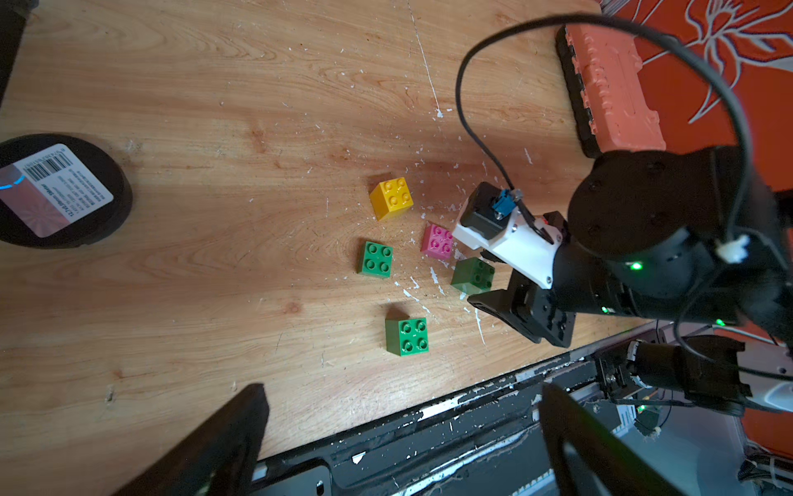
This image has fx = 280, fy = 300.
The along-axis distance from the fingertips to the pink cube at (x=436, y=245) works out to 229 millimetres.
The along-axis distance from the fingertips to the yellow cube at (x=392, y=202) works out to 218 millimetres.
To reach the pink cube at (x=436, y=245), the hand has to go right.
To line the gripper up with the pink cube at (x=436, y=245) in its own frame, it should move 42 millimetres to the right and 65 millimetres down.
